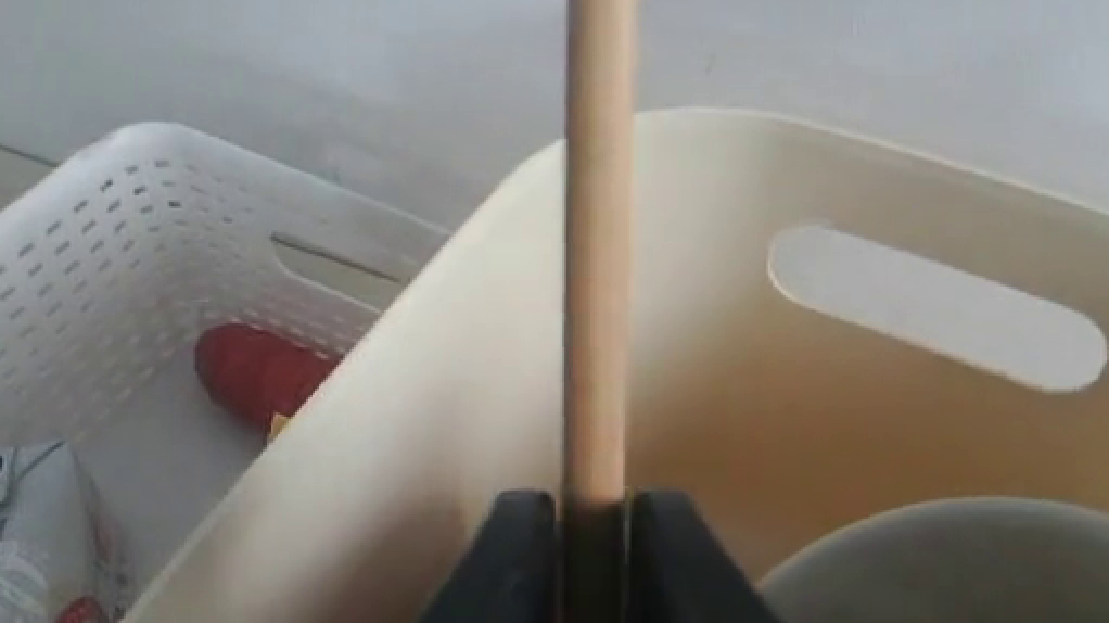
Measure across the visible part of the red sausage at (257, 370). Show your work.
Physical size ≈ 2.9 cm
Endpoints: (235, 417), (276, 333)
Size in pixels = sqrt((276 - 235)^2 + (417 - 333)^2) = 93 px
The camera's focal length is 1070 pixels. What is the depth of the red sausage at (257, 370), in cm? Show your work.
Distance from the camera = focal length * physical size / size in pixels = 1070 * 2.9 / 93 = 33.4 cm
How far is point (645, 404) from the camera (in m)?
0.294
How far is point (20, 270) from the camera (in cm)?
30.1
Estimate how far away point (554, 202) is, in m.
0.237
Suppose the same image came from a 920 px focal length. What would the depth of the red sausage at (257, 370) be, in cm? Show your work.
Distance from the camera = focal length * physical size / size in pixels = 920 * 2.9 / 93 = 28.7 cm
